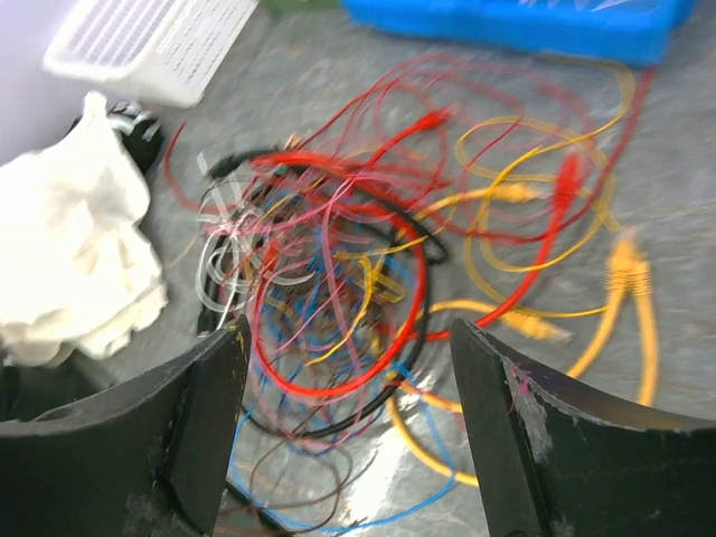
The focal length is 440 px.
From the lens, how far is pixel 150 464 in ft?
0.25

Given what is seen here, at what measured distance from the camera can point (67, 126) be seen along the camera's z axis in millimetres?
665

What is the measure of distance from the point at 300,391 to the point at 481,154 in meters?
0.25

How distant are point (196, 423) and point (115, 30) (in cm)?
76.0

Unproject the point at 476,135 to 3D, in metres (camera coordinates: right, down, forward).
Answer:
(0.107, -0.119, 0.388)

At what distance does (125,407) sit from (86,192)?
1.802 feet

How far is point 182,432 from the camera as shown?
0.297 feet

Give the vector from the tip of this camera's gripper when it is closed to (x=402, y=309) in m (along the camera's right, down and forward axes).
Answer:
(0.038, 0.011, 0.198)

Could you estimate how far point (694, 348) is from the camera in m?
0.27

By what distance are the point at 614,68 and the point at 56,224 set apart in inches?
21.17

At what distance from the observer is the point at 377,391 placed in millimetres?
335

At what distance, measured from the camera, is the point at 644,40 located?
12.15 inches

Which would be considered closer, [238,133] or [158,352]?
[158,352]

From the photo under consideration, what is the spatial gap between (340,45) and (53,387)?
0.49m

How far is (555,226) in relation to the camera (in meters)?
0.30

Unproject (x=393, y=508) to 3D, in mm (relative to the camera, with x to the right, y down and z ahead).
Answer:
(26, 168, 305)

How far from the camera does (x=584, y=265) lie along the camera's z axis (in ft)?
1.02

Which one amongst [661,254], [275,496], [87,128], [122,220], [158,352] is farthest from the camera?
[87,128]

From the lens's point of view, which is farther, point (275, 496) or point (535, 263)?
point (275, 496)

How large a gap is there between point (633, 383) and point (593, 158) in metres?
0.17

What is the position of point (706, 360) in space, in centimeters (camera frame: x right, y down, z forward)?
(21.4, 5.6, 26.4)

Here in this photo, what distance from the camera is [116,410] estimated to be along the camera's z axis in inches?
2.99

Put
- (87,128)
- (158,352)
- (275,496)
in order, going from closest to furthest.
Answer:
1. (275,496)
2. (158,352)
3. (87,128)

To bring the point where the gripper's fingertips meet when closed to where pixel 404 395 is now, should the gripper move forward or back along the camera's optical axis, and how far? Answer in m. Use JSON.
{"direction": "forward", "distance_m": 0.179}

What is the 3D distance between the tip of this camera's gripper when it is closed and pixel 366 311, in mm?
204

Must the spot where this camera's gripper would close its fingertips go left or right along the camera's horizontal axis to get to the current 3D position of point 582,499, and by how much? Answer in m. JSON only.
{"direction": "right", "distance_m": 0.036}
